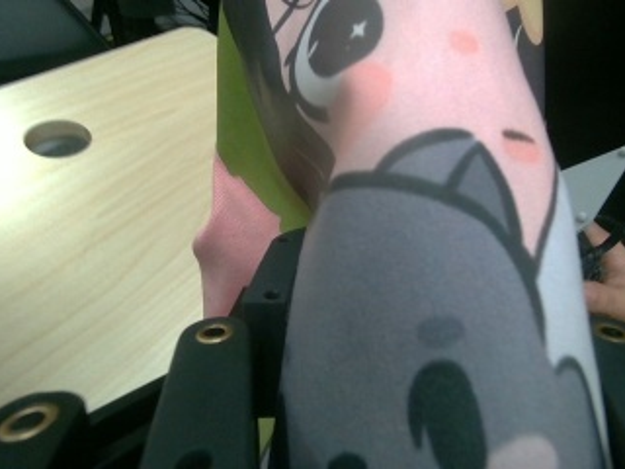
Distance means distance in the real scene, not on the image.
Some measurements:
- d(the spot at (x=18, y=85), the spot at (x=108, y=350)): 292 mm
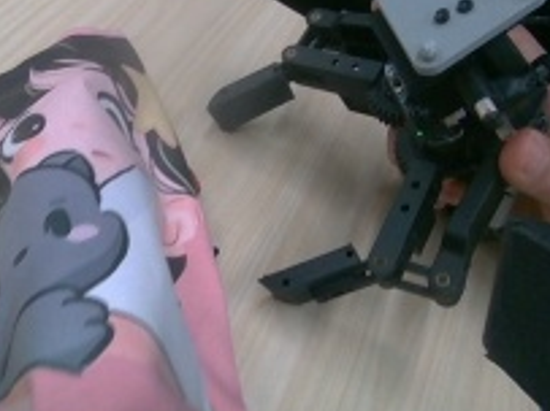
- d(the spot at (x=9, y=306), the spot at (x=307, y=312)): 159 mm
